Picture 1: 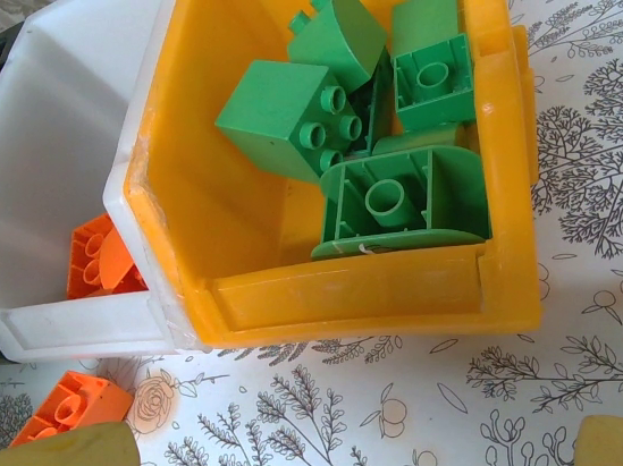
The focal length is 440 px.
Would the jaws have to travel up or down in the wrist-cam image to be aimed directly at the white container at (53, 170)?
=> up
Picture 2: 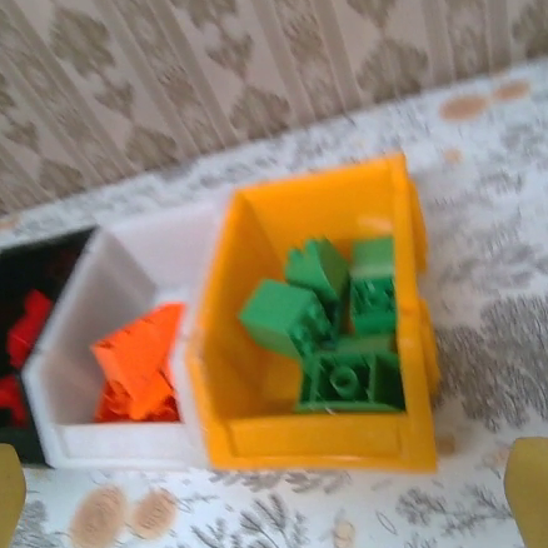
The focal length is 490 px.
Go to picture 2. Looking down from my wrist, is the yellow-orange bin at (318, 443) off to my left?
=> nope
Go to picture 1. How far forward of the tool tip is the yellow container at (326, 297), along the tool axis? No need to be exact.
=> approx. 56 millimeters
